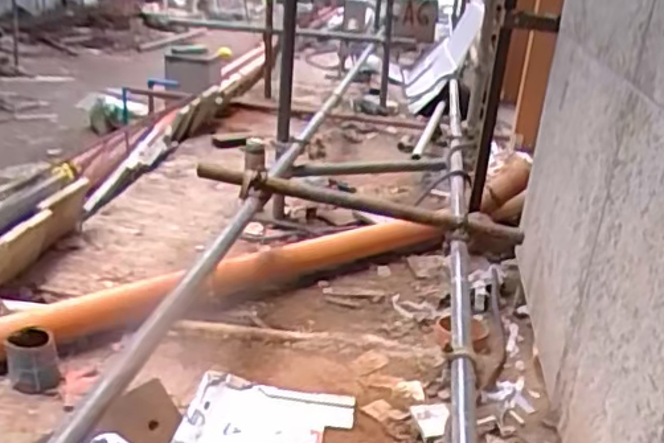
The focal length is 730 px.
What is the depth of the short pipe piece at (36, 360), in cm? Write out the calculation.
Opposite edges: (33, 326), (33, 394)
Physical span ≈ 16.0 cm
Apparent span = 394 - 326 = 68 px
Distance = focal length * physical span / apparent span = 730 * 16.0 / 68 = 171.8 cm
